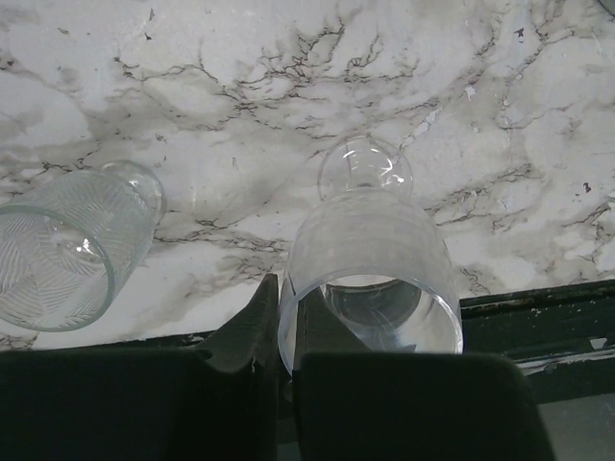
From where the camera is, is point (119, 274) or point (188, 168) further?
point (188, 168)

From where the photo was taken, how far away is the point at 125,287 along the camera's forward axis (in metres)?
0.31

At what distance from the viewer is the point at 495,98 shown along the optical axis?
26.7cm

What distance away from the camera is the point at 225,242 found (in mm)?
297

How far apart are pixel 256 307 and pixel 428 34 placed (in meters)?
0.23

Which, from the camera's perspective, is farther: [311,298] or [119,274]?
[119,274]

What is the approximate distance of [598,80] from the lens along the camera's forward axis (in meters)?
0.27

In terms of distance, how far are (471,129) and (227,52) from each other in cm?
18.0

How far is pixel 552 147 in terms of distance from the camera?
0.936ft

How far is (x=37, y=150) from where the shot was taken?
259mm

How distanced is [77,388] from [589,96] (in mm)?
347

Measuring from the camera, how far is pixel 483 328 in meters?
0.35

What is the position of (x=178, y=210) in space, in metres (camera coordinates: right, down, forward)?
(-0.100, -0.018, 0.284)

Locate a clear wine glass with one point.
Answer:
(369, 259)

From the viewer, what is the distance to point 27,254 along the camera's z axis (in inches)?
8.23

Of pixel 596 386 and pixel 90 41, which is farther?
pixel 596 386

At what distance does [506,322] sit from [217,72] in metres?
0.33

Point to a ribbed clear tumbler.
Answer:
(68, 250)

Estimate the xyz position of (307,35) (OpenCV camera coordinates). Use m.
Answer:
(-0.002, -0.130, 0.243)
